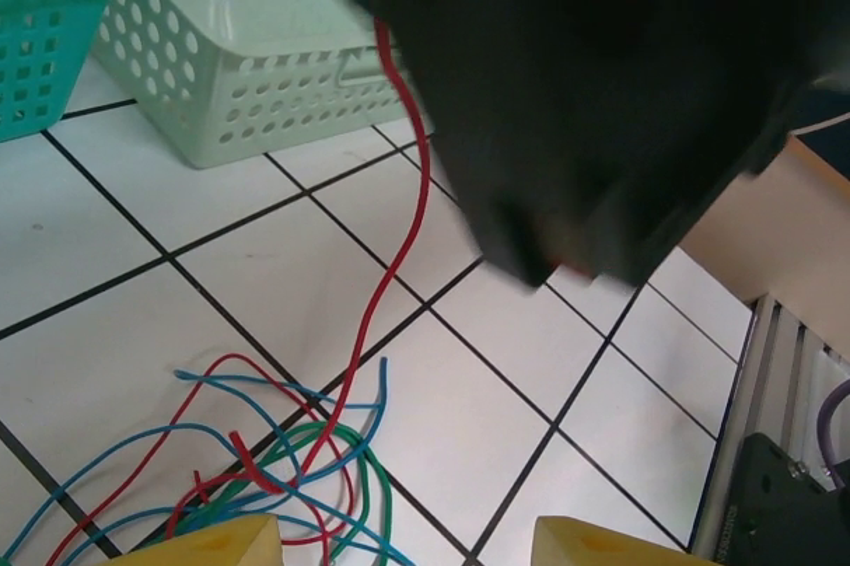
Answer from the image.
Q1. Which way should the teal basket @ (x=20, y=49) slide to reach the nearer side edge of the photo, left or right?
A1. Left.

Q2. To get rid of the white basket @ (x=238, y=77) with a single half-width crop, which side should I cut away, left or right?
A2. Left.

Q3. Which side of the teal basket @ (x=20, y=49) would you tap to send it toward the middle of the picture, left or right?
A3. Left.

